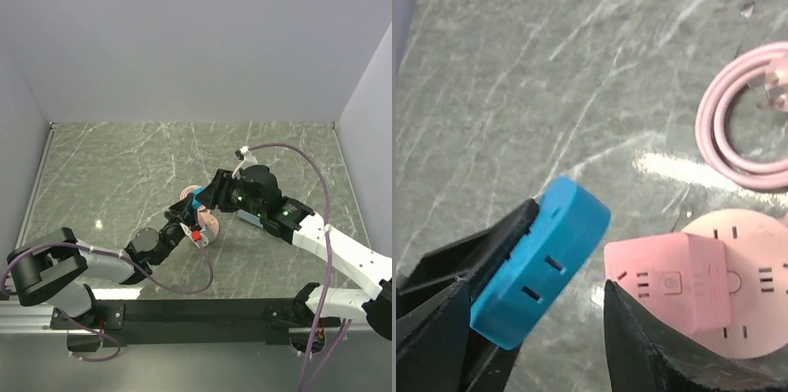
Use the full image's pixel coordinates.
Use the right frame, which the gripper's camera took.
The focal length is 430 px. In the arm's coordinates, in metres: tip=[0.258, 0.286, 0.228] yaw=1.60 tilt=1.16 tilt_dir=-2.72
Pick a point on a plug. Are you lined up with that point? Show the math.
Plug: pixel (541, 258)
Going straight down, the gripper lands at: (540, 292)
Gap right in the image ~ 0.003 m
Gap up in the image ~ 0.012 m
Image right, in the arm's axes = (cos(yaw), sin(yaw)) = (cos(1.60), sin(1.60)) = (-0.029, 1.000)
Image up, in the arm's axes = (-sin(yaw), cos(yaw)) = (-1.000, -0.029)
Move = gap right * image right + gap up * image up = 0.003 * (-0.029, 1.000) + 0.012 * (-1.000, -0.029) = (-0.012, 0.003) m
New position = tip + move = (0.258, 0.286) + (-0.012, 0.003) = (0.246, 0.289) m
Distance to move = sqrt((-0.012)**2 + 0.003**2) = 0.012 m
Lined up (within 0.02 m)? 0.012 < 0.02, so yes
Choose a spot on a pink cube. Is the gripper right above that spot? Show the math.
Pink cube: pixel (677, 280)
Going straight down, the gripper lands at: (540, 292)
Gap right in the image ~ -0.005 m, ignoring height (the point only appears right of the landing spot because of the viewpoint)
Gap up in the image ~ 0.008 m
Image right, in the arm's axes = (cos(yaw), sin(yaw)) = (cos(1.60), sin(1.60)) = (-0.029, 1.000)
Image up, in the arm's axes = (-sin(yaw), cos(yaw)) = (-1.000, -0.029)
Move = gap right * image right + gap up * image up = -0.005 * (-0.029, 1.000) + 0.008 * (-1.000, -0.029) = (-0.008, -0.005) m
New position = tip + move = (0.258, 0.286) + (-0.008, -0.005) = (0.250, 0.281) m
Distance to move = sqrt((-0.008)**2 + (-0.005)**2) = 0.009 m
Lined up (within 0.02 m)? 0.009 < 0.02, so yes
